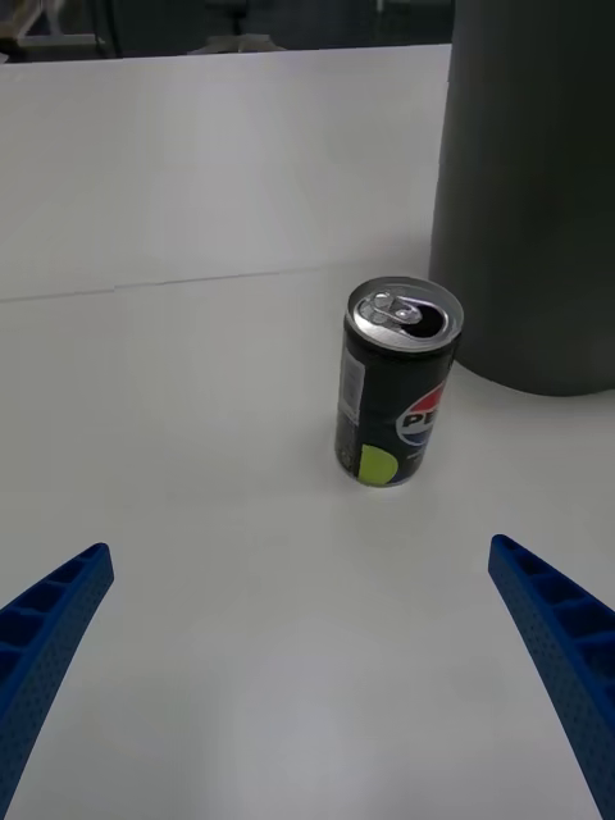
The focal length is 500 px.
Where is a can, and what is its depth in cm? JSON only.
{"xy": [396, 382], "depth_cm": 22.2}
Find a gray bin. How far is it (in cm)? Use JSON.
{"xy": [533, 191], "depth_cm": 24.7}
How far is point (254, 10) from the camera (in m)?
3.313
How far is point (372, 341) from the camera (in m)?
0.214
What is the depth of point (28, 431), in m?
0.307
